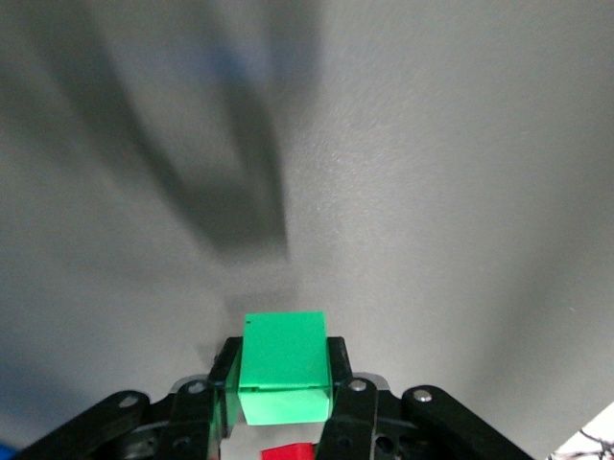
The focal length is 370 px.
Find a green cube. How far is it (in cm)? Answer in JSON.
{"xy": [284, 380], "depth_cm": 13.2}
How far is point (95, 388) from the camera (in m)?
0.264
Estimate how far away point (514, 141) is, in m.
0.165
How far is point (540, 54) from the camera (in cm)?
13.9
